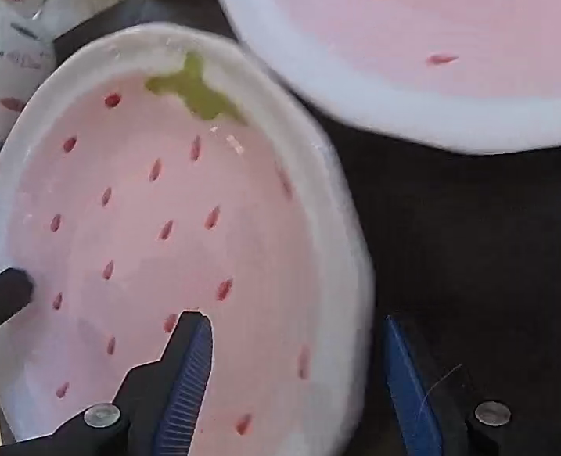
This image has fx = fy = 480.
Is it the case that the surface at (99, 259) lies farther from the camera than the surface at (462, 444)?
Yep
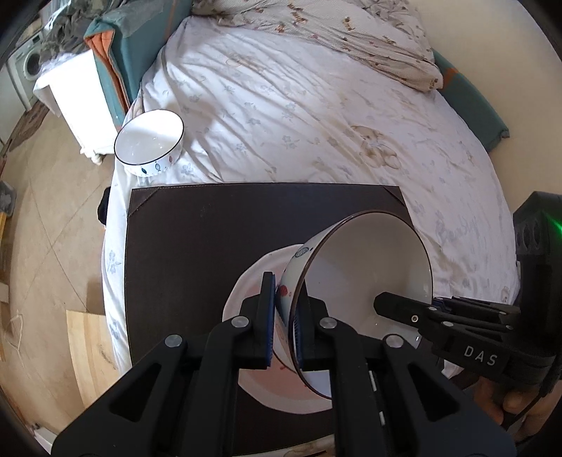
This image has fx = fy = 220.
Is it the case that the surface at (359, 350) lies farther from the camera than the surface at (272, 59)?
Nope
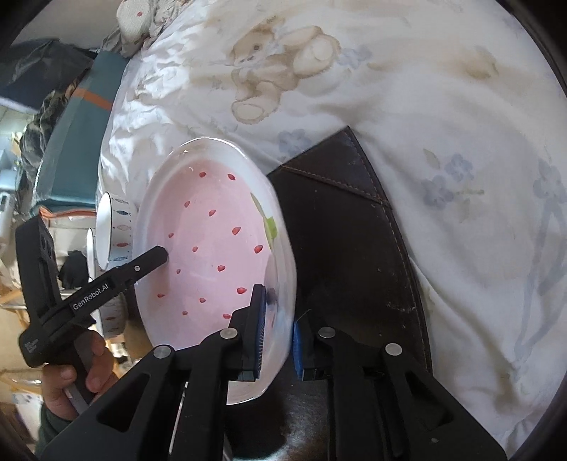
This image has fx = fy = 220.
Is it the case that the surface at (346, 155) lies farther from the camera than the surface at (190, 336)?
Nope
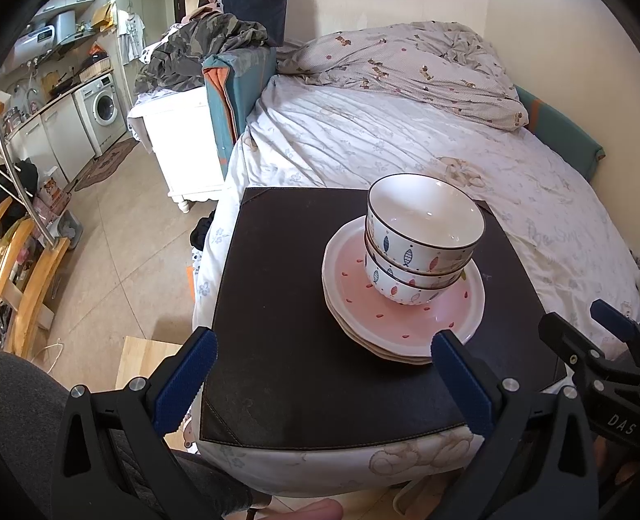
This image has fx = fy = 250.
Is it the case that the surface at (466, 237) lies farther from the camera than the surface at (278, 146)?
Nope
